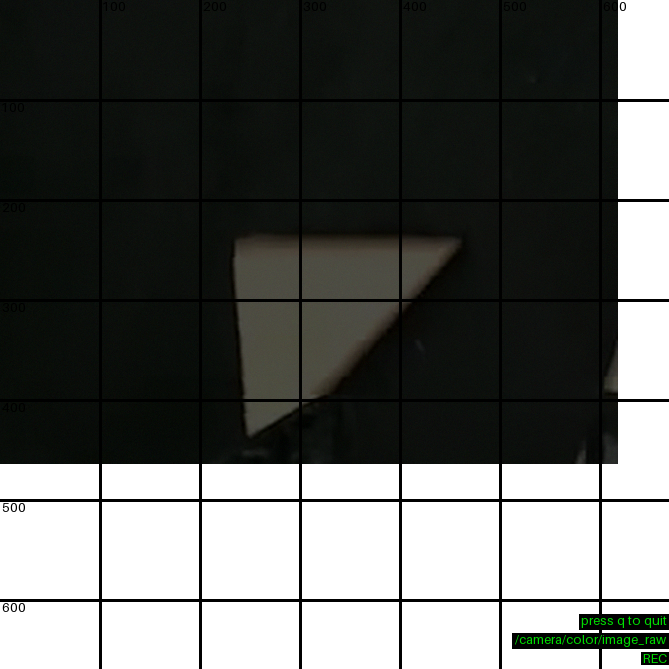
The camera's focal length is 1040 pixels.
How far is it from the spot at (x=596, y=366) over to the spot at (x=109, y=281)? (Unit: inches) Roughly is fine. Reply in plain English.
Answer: The real-world distance between the spot at (x=596, y=366) and the spot at (x=109, y=281) is approximately 3 in.
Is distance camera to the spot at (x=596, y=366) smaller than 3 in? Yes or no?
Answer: No
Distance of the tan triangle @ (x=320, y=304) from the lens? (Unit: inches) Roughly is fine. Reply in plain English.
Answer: From the viewpoint of this photo, the tan triangle @ (x=320, y=304) is 7 in away.
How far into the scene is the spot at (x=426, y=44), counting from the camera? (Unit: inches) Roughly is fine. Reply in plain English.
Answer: The spot at (x=426, y=44) is at a depth of 6 in.
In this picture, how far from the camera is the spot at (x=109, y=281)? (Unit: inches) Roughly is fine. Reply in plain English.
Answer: The spot at (x=109, y=281) has a depth from the camera of 7 in.
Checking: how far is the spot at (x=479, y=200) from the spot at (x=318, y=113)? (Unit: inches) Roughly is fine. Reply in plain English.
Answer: From the spot at (x=479, y=200) to the spot at (x=318, y=113) it is 1 in.
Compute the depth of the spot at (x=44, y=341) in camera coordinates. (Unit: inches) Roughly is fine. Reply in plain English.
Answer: The range from the camera to the spot at (x=44, y=341) is 7 in.
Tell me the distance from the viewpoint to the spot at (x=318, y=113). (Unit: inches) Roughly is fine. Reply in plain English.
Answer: In camera coordinates, the spot at (x=318, y=113) has a depth of 7 in.
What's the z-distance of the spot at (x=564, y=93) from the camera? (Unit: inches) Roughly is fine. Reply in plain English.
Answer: The estimated depth of the spot at (x=564, y=93) from the camera is 6 in.
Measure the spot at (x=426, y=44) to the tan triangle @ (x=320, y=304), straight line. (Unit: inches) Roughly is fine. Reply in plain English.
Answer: The tan triangle @ (x=320, y=304) lies at a distance from the spot at (x=426, y=44) of about 2 in.
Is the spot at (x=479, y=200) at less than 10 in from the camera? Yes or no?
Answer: Yes
